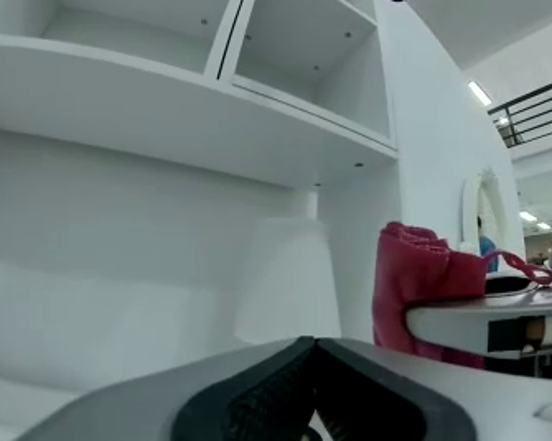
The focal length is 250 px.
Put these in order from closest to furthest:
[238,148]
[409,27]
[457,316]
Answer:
[457,316], [238,148], [409,27]

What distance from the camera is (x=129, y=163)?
16.41 inches

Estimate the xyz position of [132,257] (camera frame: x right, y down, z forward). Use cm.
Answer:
(-24.9, 6.3, 40.6)

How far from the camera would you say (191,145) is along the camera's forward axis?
1.225ft

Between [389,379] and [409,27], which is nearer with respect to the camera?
[389,379]

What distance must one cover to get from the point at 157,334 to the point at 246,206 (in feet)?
0.958

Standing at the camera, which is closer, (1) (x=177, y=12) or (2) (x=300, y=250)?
(2) (x=300, y=250)

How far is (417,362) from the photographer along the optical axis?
72 mm

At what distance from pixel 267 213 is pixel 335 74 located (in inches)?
14.28

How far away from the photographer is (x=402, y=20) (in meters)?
0.966

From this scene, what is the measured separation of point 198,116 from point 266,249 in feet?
0.619

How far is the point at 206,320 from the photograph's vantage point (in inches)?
17.46

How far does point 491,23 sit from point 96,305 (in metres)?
5.751

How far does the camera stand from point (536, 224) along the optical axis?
3.780 meters

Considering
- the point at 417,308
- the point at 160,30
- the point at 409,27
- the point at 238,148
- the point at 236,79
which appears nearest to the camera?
the point at 417,308

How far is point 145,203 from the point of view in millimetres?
424

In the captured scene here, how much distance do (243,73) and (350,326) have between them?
57.5cm

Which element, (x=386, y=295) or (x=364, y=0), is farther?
(x=364, y=0)

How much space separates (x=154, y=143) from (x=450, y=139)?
1.135m

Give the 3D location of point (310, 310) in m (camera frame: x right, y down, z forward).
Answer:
(0.042, 0.114, 0.301)

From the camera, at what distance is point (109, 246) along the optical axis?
0.392 meters

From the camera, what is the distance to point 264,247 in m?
0.328

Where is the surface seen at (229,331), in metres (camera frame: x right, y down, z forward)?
(-0.092, 0.214, 0.457)
